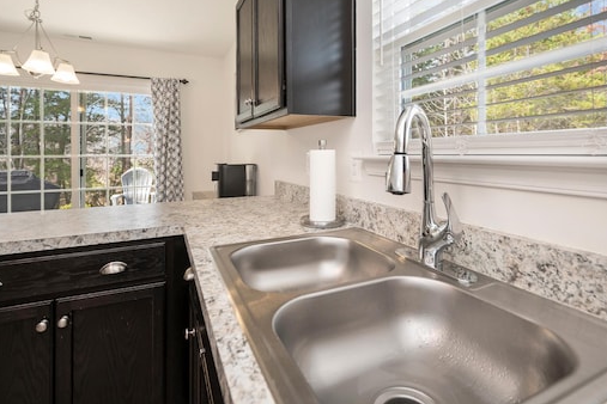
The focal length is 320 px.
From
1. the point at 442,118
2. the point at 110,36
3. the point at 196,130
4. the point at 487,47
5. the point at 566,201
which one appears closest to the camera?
the point at 566,201

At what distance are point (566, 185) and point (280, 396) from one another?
2.12 ft

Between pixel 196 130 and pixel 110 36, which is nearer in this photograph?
pixel 110 36

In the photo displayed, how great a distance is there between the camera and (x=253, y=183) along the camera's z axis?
9.47ft

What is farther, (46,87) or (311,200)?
(46,87)

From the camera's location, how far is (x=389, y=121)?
1.16 metres

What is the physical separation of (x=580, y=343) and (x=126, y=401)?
147 cm

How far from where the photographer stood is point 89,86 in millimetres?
3746

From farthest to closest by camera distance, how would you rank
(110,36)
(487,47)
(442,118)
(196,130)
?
(196,130) → (110,36) → (442,118) → (487,47)

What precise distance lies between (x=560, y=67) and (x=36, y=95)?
15.3ft

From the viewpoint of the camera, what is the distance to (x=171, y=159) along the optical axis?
13.1ft

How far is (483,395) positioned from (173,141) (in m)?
4.06

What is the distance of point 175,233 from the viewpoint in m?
1.31

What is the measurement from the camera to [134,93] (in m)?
3.97

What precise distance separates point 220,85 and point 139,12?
144 cm

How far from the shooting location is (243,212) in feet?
5.33

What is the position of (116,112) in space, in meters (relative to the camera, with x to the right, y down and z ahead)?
(-2.25, -1.09, 3.92)

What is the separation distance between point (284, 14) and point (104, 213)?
3.91 feet

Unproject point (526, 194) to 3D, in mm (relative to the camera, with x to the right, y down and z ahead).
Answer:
(501, -19, 693)

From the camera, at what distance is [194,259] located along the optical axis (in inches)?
36.3

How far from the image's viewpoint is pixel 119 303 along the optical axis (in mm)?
1257

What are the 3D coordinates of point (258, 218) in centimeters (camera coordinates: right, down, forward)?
(-20, 7, 147)

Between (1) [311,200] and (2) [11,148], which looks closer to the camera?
(1) [311,200]
